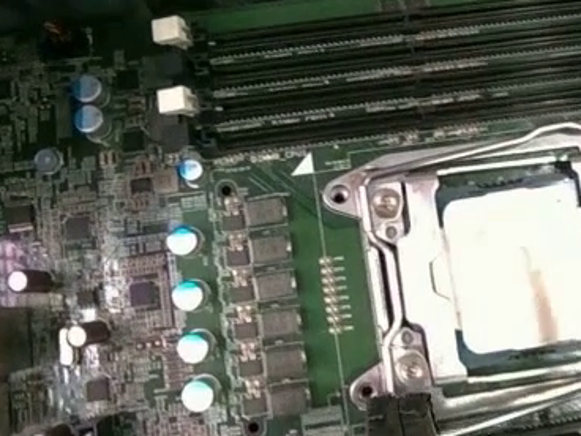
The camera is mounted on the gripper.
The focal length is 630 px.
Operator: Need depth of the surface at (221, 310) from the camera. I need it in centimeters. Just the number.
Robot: 18.1
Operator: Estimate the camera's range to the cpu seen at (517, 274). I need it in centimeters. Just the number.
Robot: 16.9
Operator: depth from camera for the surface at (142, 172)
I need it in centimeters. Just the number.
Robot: 18.6
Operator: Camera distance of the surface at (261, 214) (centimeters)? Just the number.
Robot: 17.7
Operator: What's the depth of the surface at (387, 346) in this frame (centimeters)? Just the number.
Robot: 17.2
